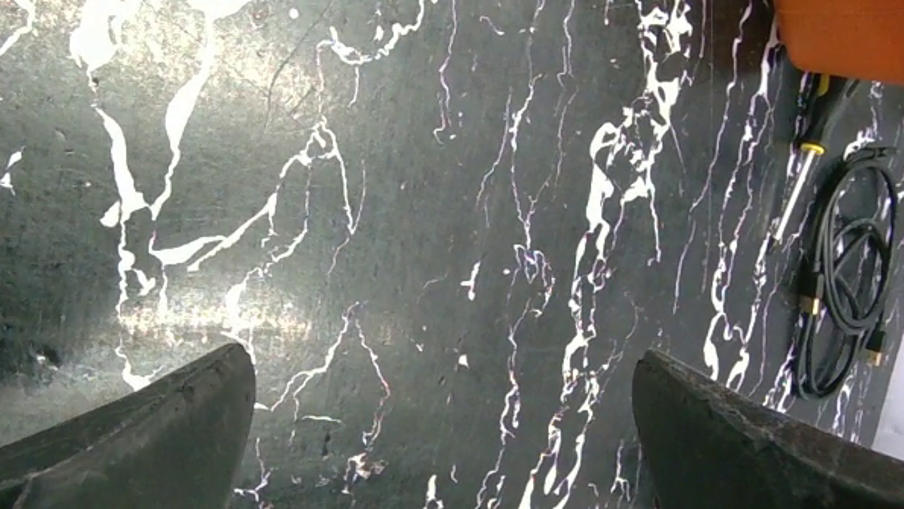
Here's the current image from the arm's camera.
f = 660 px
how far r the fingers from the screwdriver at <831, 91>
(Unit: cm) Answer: 39.8 centimetres.
